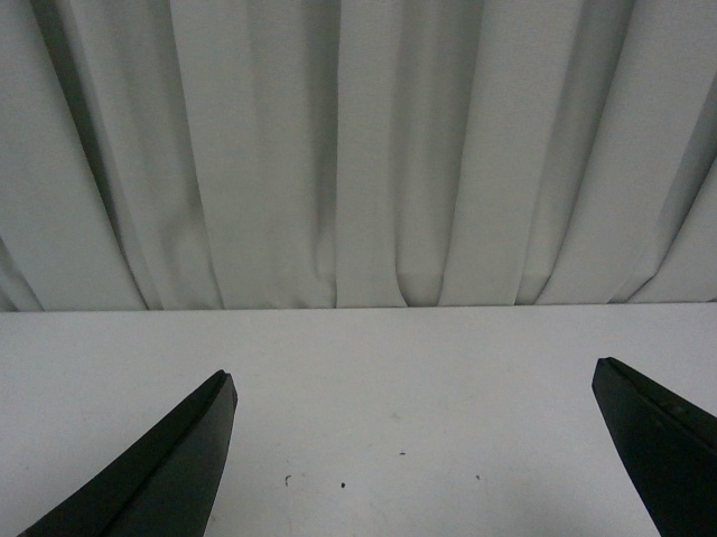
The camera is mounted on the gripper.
Input: How far does the camera sit from the point at x=149, y=141? Report lengths in centimeters. No need to be exact. Number only.
Output: 44
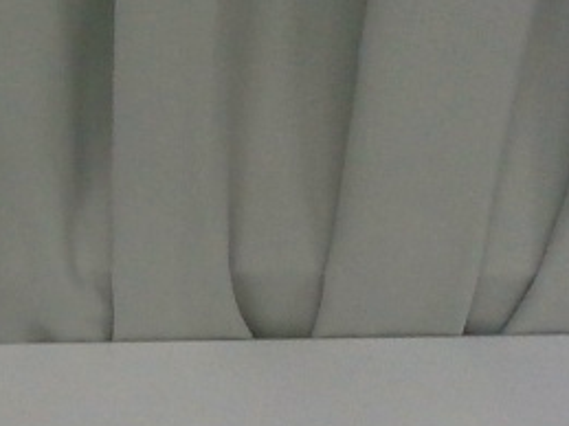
Input: How far does the camera sit from the point at x=308, y=214? Report lengths in centimeters. No need to be exact. Number only.
Output: 52
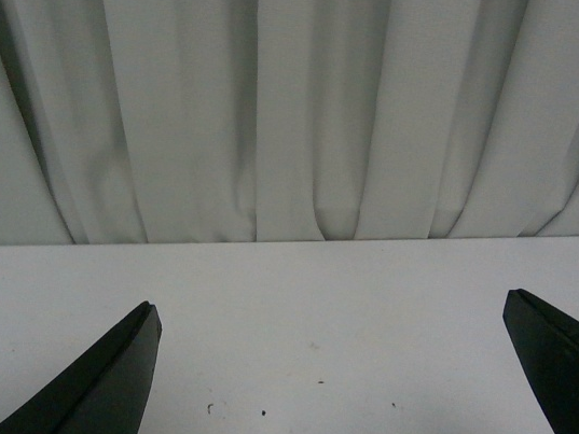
Input: How far does the camera sit from the point at x=169, y=429? Report lengths in centimeters. No need to be exact. Number only.
Output: 36
